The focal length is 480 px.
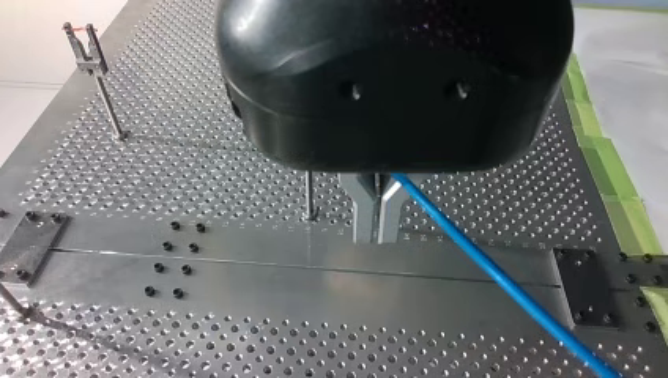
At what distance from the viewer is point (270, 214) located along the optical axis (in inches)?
23.27

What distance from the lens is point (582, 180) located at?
0.648 metres

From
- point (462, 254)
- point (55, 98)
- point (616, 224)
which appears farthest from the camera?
point (55, 98)

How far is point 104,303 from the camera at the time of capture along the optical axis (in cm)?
50.3

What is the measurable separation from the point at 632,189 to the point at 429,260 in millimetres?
310

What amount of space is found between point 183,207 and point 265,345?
0.216m

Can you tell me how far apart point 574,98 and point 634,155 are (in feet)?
0.453

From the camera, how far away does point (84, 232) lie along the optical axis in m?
0.565

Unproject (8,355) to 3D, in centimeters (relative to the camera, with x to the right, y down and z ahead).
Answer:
(-31.8, 15.0, 46.2)

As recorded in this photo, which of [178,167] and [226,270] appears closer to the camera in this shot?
[226,270]

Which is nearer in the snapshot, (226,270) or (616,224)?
(226,270)

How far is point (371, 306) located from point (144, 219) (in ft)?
0.959

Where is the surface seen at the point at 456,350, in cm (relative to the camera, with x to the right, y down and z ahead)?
(11.8, 15.0, 47.9)

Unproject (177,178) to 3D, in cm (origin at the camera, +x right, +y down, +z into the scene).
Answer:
(-21.1, -2.8, 62.8)

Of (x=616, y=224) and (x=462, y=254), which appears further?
(x=616, y=224)

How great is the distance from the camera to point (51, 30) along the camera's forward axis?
65.87 inches

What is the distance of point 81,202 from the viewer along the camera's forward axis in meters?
0.595

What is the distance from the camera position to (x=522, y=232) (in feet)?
1.914

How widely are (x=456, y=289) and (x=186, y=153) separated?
1.306 feet

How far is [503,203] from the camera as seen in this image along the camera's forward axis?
2.017ft

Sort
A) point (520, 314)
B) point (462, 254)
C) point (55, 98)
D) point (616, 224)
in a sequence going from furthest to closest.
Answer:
point (55, 98)
point (616, 224)
point (462, 254)
point (520, 314)

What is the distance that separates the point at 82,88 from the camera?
0.752 meters

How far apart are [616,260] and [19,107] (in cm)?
198.2
